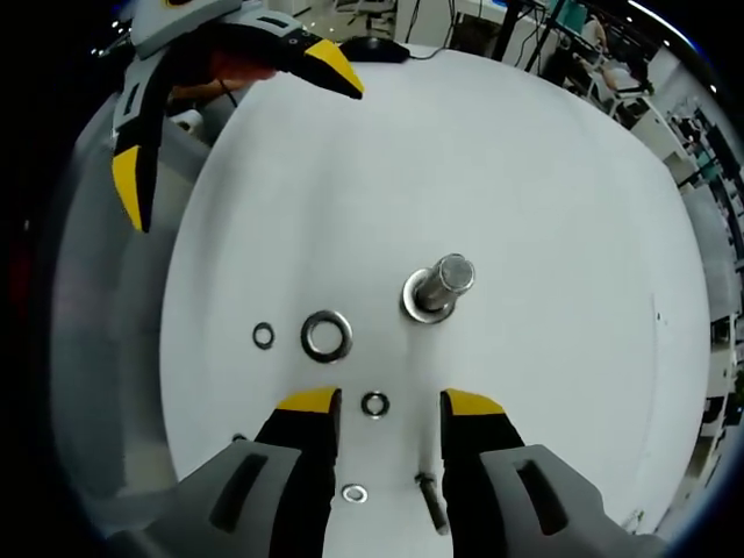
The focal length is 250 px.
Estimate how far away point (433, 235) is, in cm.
17.9
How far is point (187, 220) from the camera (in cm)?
17.9
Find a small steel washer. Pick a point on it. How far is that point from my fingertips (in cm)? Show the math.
Where the fingertips would meet: pixel (388, 397), depth ~ 12.5 cm
Small steel washer: pixel (321, 316), depth ~ 16.1 cm
Forward = object depth - fingertip depth = 16.1 - 12.5 = 3.6 cm
Right of the fingertips ~ -4.4 cm
Down from the fingertips ~ -4.0 cm
Distance = sqrt(forward**2 + right**2 + down**2) = sqrt(3.6**2 + (-4.4)**2 + (-4.0)**2) = 7.0 cm
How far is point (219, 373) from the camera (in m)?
0.148
